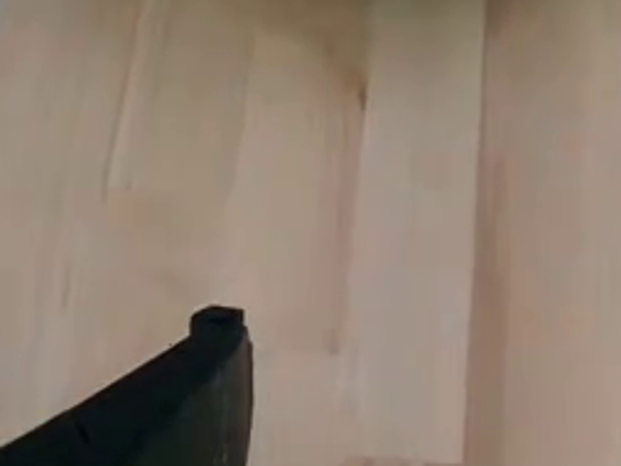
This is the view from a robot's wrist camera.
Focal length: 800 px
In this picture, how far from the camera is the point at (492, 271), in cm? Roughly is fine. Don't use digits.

thirty centimetres

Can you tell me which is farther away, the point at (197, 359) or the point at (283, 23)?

the point at (283, 23)

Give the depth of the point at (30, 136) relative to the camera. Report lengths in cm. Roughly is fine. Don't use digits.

thirty-one centimetres

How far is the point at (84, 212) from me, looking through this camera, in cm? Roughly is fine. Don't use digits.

thirty centimetres

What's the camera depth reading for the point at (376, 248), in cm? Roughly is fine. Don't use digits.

thirty centimetres

